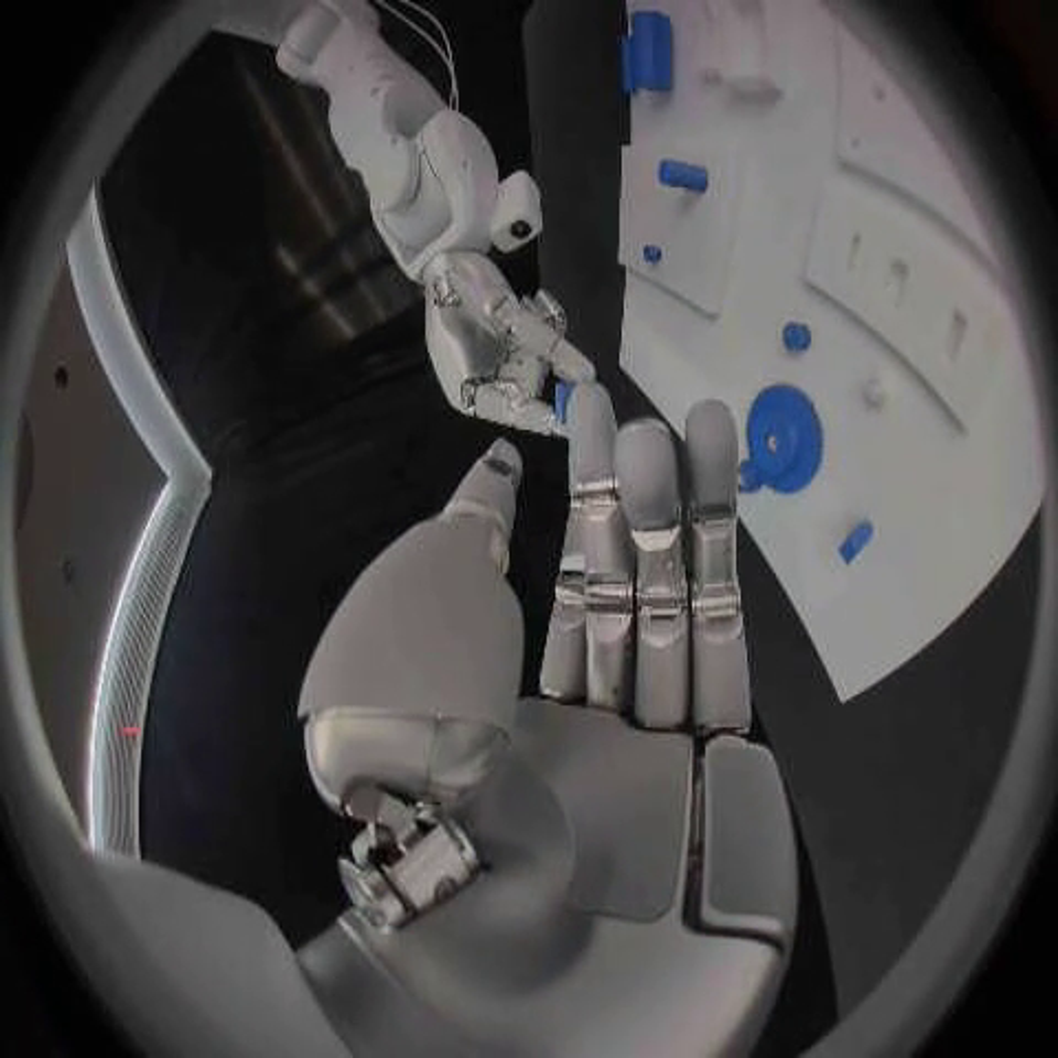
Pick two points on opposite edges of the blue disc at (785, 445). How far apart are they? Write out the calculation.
Actual size ~ 5.7 cm
Edge pixels: (785, 386), (785, 492)
Size in pixels = 492 - 386 = 106 px
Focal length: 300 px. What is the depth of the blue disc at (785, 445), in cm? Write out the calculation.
Distance from the camera = focal length * actual size / size in pixels = 300 * 5.7 / 106 = 16.1 cm
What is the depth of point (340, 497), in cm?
84.0
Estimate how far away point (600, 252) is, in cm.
31.9
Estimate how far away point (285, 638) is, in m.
0.581
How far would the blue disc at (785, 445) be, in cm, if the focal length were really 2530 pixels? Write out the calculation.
Distance from the camera = focal length * actual size / size in pixels = 2530 * 5.7 / 106 = 136.0 cm
